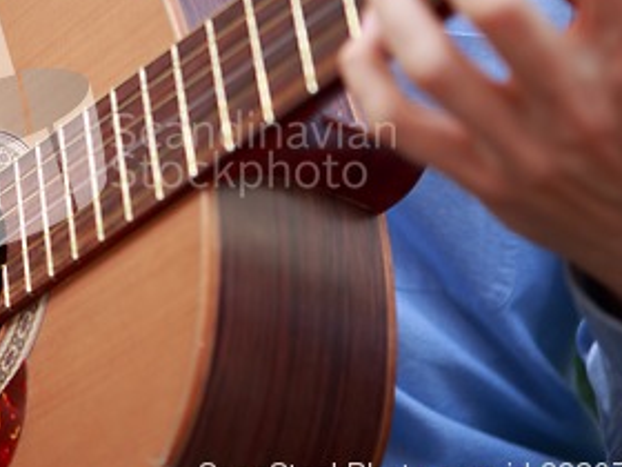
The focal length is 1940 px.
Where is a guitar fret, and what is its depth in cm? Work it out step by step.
Pixel: (183, 114)
Opposite edges: (174, 45), (194, 176)
Size in pixels = √((194 - 174)² + (176 - 45)²) = 133 px
Actual size ≈ 5.2 cm
Depth = focal length × actual size / size in pixels = 1940 × 5.2 / 133 = 75.8 cm
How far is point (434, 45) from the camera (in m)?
0.641
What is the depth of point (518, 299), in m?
0.920
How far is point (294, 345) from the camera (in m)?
0.763
